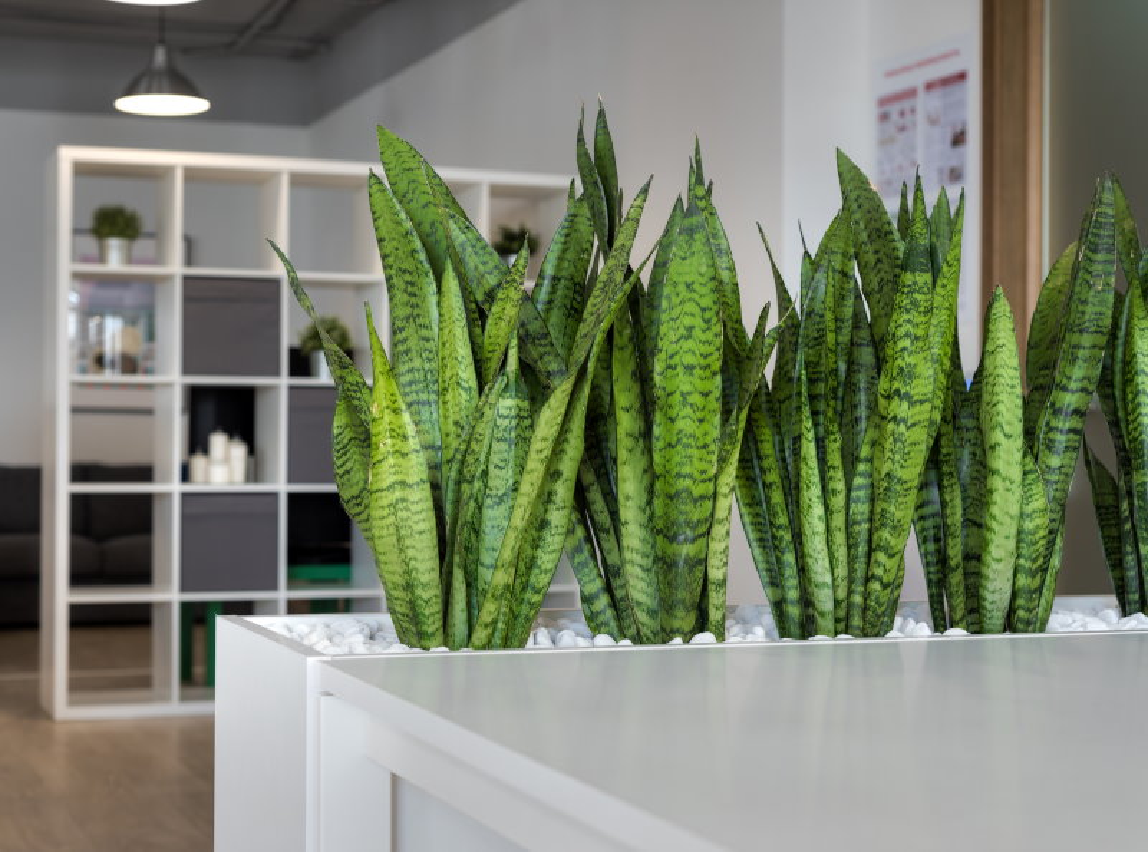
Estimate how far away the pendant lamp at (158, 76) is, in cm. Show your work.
Edge pixels: (113, 104), (210, 104)
Actual span ≈ 38.5 cm
Apparent span = 210 - 113 = 97 px
Focal length ≈ 1480 px
Depth = focal length · actual span / apparent span = 1480 · 38.5 / 97 = 587.4 cm
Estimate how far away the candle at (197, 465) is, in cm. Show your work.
Edge pixels: (198, 451), (198, 483)
Actual span ≈ 10.2 cm
Apparent span = 483 - 451 = 32 px
Depth = focal length · actual span / apparent span = 1480 · 10.2 / 32 = 471.7 cm
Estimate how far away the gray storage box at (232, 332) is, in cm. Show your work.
Edge pixels: (231, 277), (231, 376)
Actual span ≈ 30.2 cm
Apparent span = 376 - 277 = 99 px
Depth = focal length · actual span / apparent span = 1480 · 30.2 / 99 = 451.5 cm
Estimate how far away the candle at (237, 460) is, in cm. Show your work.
Edge pixels: (238, 437), (238, 483)
Actual span ≈ 14.6 cm
Apparent span = 483 - 437 = 46 px
Depth = focal length · actual span / apparent span = 1480 · 14.6 / 46 = 469.7 cm
